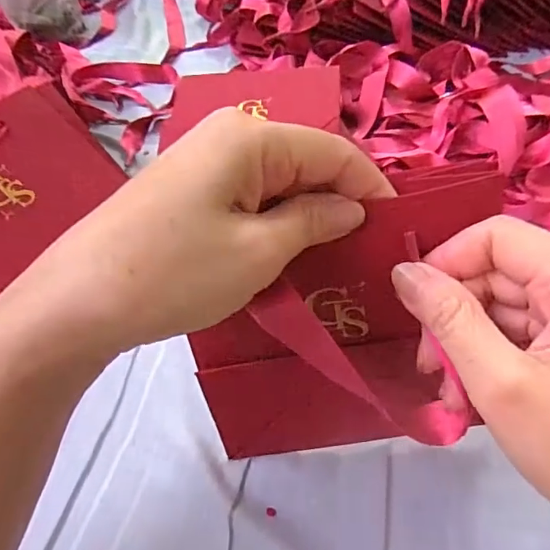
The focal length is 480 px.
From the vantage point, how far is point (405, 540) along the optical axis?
229mm

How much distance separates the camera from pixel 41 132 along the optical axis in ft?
1.161

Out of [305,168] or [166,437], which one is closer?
[305,168]

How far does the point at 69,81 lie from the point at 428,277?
19.62 inches

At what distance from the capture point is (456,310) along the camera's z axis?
161mm

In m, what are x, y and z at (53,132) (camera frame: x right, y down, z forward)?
(-0.169, -0.109, 0.361)

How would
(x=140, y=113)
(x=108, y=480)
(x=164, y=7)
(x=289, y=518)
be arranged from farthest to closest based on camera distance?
(x=164, y=7) → (x=140, y=113) → (x=108, y=480) → (x=289, y=518)

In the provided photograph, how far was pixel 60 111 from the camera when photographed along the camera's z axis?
368 mm

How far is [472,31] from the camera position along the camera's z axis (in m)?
0.473

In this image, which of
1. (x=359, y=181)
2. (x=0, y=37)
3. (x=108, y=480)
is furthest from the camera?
(x=0, y=37)

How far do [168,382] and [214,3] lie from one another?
52.2 cm

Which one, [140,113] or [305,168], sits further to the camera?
[140,113]

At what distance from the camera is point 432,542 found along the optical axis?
0.227 m

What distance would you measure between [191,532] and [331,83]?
1.095 feet

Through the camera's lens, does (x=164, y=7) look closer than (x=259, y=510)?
No

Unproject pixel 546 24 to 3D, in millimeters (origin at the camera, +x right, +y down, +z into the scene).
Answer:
(274, -254, 477)

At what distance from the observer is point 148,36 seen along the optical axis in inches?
24.06

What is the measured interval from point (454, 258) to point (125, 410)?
20.7cm

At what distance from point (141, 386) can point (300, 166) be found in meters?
0.193

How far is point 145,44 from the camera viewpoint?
59.3 centimetres

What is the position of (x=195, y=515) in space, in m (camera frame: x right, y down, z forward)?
(-0.040, 0.121, 0.241)

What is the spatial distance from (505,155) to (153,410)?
29.0 centimetres

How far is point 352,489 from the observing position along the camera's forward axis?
0.243 metres
